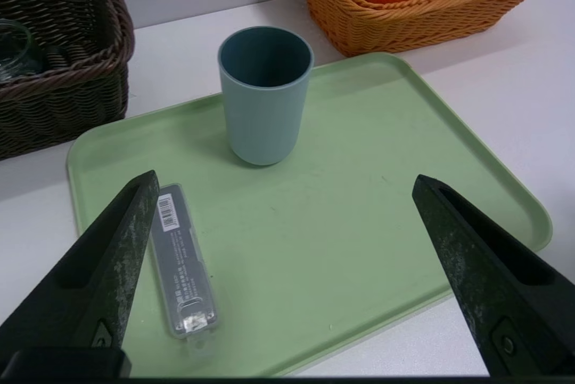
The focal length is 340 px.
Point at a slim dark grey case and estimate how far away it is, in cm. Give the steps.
Position in the image: (182, 262)
Opposite edges: (156, 266), (201, 255)
Span in the image = √((201 - 156)² + (266 - 255)²) = 46 px
True span ≈ 3.5 cm
Depth = focal length × true span / span in the image = 340 × 3.5 / 46 = 25.9 cm
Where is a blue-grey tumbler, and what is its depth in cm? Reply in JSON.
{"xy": [264, 95], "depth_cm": 24.0}
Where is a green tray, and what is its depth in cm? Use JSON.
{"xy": [344, 250], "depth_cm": 28.8}
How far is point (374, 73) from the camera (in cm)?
40.5
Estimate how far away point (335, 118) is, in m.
0.365
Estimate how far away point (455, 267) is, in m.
0.098
